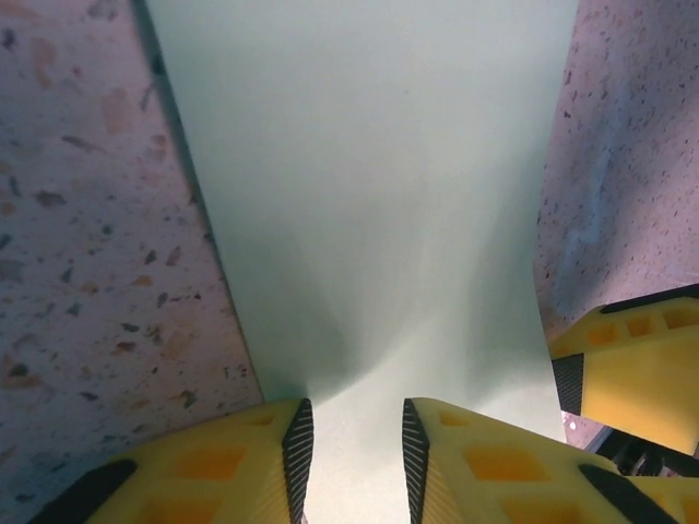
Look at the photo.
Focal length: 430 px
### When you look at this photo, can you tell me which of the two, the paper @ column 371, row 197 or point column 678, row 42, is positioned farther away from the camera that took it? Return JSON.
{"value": "point column 678, row 42"}

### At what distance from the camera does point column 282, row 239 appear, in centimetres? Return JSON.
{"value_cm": 7.4}

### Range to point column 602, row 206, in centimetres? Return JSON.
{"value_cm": 15.7}

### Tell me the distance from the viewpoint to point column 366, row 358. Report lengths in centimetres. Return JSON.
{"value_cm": 10.0}

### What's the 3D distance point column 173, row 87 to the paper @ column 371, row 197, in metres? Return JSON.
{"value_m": 0.041}

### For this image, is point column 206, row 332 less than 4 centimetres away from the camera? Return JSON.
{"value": false}

